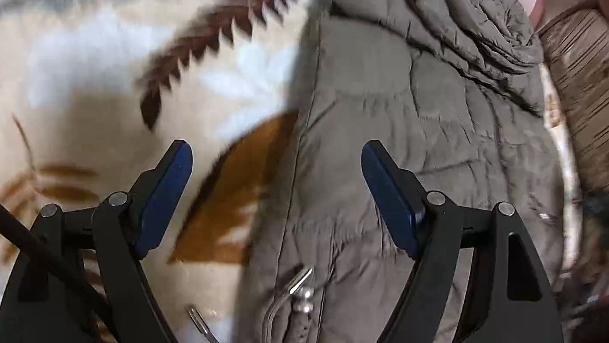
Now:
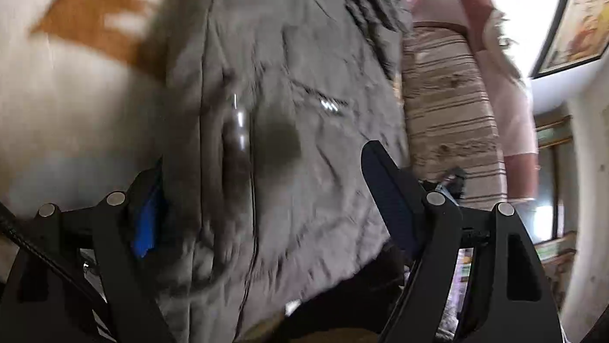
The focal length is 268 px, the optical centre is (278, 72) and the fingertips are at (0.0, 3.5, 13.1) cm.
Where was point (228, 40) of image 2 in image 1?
[301, 238]
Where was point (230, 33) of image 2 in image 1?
[305, 231]
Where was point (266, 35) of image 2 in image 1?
[349, 214]
